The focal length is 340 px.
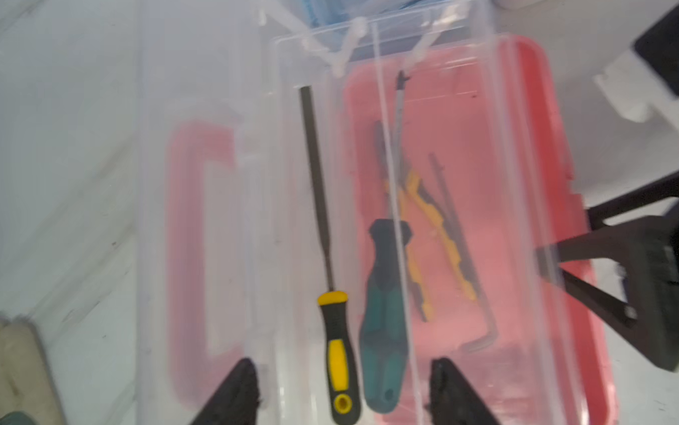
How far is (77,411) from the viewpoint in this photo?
352 mm

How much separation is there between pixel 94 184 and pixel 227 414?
0.391 metres

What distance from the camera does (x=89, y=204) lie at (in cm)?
37.4

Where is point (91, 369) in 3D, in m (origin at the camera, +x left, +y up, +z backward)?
(0.246, -0.144, -0.355)

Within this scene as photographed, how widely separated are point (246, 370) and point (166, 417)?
318mm

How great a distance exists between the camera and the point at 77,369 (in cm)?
35.7

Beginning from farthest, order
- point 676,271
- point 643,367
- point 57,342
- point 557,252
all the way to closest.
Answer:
1. point 57,342
2. point 643,367
3. point 557,252
4. point 676,271

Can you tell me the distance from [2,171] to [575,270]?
0.569 metres

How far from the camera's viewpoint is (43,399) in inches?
13.89

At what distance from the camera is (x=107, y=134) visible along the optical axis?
38.0 centimetres

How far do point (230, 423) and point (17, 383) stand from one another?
416 millimetres

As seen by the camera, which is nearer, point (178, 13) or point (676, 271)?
point (676, 271)

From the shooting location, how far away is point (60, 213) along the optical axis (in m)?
0.378

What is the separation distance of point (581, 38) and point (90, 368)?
0.578 metres

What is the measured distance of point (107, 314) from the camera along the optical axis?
0.358 m

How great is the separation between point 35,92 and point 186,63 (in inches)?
7.40

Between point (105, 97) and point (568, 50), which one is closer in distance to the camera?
point (568, 50)

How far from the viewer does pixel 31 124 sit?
0.395 meters

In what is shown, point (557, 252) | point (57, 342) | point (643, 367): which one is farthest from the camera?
point (57, 342)

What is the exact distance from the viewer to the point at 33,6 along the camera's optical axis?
1.359 feet

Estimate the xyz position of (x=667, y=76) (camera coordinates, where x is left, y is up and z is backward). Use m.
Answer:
(-0.136, 0.053, -0.132)

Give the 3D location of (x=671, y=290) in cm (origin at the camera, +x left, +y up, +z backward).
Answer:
(-15.1, -3.3, -15.0)

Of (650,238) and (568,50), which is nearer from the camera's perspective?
(650,238)
